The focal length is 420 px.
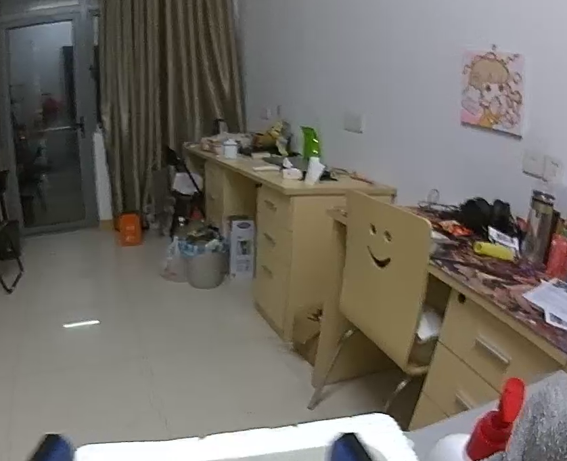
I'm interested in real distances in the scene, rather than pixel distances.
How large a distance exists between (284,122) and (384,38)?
3.857 ft

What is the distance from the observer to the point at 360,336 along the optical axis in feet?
5.001

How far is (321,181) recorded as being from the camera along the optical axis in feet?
6.234

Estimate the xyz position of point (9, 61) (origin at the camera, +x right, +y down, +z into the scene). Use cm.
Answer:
(-216.9, -160.2, 279.9)

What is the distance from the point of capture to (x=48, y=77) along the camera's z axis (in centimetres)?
300.8

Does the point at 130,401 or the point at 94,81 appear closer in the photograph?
the point at 130,401

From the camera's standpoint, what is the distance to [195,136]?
353.4 cm

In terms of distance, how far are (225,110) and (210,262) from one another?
1.699 metres

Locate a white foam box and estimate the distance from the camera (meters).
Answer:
(237, 445), 0.188 meters

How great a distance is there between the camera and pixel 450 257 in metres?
1.036

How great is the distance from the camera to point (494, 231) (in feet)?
3.809

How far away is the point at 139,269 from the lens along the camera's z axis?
104.63 inches

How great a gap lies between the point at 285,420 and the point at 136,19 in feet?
10.462

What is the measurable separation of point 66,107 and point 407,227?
125.05 inches

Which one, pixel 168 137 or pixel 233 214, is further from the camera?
pixel 168 137

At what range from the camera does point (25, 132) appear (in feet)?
9.954

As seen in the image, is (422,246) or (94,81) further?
(94,81)

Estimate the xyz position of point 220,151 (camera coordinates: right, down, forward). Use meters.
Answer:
(-0.383, -0.516, 2.646)
